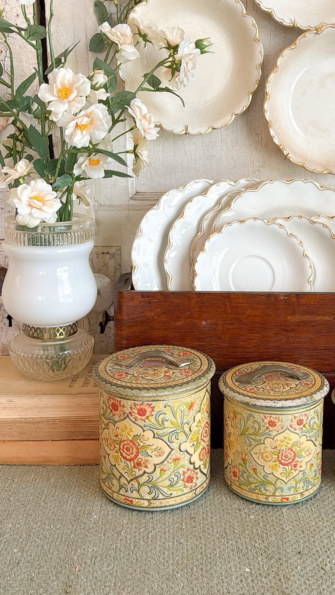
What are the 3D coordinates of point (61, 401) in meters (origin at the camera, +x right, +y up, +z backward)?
(-0.17, -0.17, -1.00)

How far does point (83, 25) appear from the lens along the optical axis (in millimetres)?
1129

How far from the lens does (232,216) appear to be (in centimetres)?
107

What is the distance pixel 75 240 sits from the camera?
100 centimetres

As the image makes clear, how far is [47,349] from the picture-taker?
41.4 inches

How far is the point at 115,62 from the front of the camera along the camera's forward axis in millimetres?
1137

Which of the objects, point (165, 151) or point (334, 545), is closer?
point (334, 545)

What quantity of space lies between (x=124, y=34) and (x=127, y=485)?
69cm

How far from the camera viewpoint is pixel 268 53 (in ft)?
3.72

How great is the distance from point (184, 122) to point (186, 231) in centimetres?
23

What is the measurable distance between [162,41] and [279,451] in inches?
26.8

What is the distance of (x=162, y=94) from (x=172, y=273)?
35 cm

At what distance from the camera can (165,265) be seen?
3.46 feet

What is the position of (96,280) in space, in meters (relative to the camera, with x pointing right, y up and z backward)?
(-0.14, 0.03, -1.18)

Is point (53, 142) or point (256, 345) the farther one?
point (53, 142)

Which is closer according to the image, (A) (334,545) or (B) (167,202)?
(A) (334,545)

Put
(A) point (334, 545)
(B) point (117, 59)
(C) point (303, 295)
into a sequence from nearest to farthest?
(A) point (334, 545) < (C) point (303, 295) < (B) point (117, 59)

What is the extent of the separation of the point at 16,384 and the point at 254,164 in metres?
0.61

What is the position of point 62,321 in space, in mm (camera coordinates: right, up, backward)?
(-174, -38, -1015)

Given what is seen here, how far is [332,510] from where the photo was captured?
2.84 feet

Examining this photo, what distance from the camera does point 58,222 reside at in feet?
3.19

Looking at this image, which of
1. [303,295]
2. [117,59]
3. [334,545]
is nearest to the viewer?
[334,545]

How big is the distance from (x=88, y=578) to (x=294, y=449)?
0.31 metres
